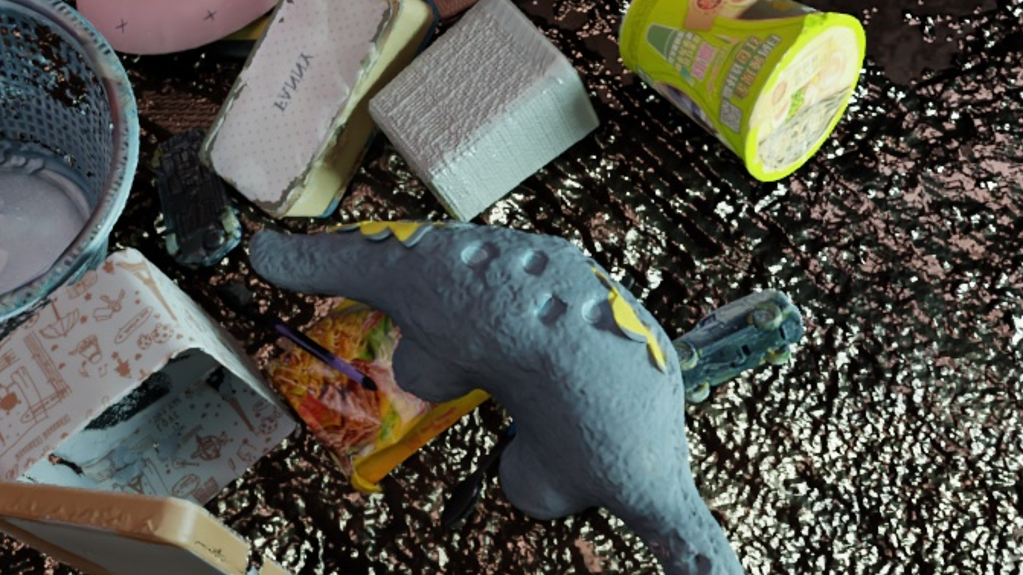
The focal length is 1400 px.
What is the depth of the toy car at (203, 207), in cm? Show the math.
Opposite edges: (164, 141), (217, 263)
Actual size across the view ≈ 9.0 cm
Size in the image = sqrt((217 - 164)^2 + (263 - 141)^2) = 133 px
Depth = focal length * actual size / size in the image = 1400 * 9.0 / 133 = 94.7 cm
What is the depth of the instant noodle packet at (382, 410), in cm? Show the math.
Opposite edges: (316, 318), (423, 447)
Actual size across the view ≈ 10.2 cm
Size in the image = sqrt((423 - 316)^2 + (447 - 318)^2) = 168 px
Depth = focal length * actual size / size in the image = 1400 * 10.2 / 168 = 85.0 cm
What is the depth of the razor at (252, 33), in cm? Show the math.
Opposite edges: (211, 44), (439, 28)
Actual size across the view ≈ 16.1 cm
Size in the image = sqrt((439 - 211)^2 + (44 - 28)^2) = 229 px
Depth = focal length * actual size / size in the image = 1400 * 16.1 / 229 = 98.4 cm
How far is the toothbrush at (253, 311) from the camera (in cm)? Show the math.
Opposite edges: (225, 283), (368, 389)
Actual size across the view ≈ 10.9 cm
Size in the image = sqrt((368 - 225)^2 + (389 - 283)^2) = 178 px
Depth = focal length * actual size / size in the image = 1400 * 10.9 / 178 = 85.7 cm
